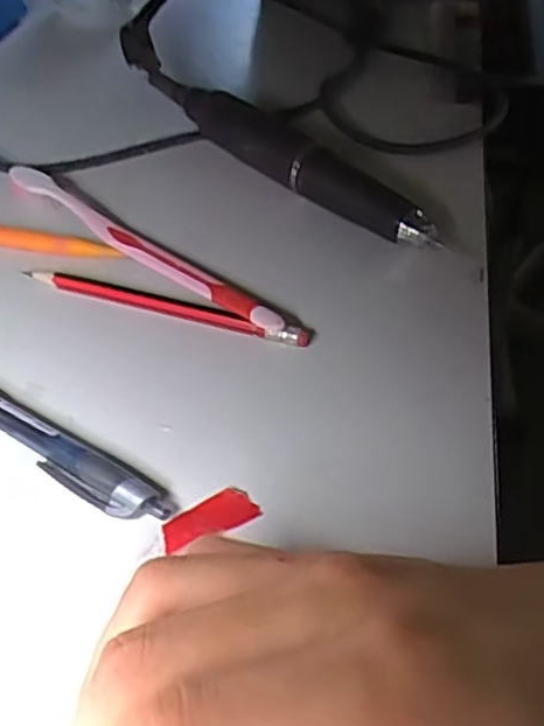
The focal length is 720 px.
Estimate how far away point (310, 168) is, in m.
0.360
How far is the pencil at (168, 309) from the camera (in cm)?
31.0
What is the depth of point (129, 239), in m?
0.326
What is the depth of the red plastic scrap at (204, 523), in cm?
24.9
